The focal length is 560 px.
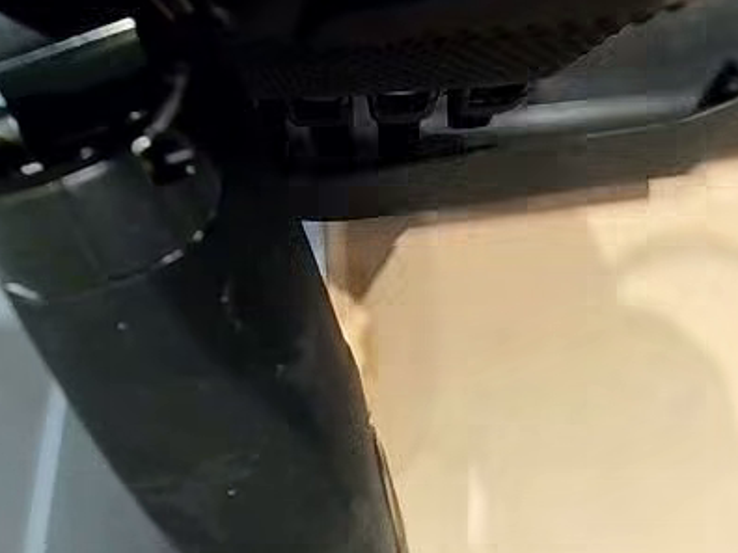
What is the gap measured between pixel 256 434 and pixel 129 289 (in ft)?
0.08

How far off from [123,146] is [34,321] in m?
0.02

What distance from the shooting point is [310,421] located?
7.3cm

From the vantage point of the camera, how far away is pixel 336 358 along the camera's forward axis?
0.251 ft

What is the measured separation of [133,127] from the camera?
0.06 metres

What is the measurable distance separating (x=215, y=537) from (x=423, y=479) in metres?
0.12

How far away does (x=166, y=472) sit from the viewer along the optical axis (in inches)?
2.76

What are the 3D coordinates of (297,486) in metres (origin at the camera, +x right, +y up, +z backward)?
(-0.010, -0.028, -0.075)

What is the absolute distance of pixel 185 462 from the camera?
0.07m

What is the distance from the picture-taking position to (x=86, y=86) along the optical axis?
0.178 ft

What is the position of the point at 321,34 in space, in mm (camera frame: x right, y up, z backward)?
(-5, 24, -56)

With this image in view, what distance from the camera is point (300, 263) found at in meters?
0.07

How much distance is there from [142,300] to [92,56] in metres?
0.02

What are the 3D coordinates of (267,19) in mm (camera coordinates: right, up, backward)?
(-10, 25, -54)

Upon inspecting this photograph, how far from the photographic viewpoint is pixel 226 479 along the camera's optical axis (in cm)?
7.1

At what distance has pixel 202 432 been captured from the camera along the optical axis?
0.223 ft

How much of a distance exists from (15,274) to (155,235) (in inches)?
0.61
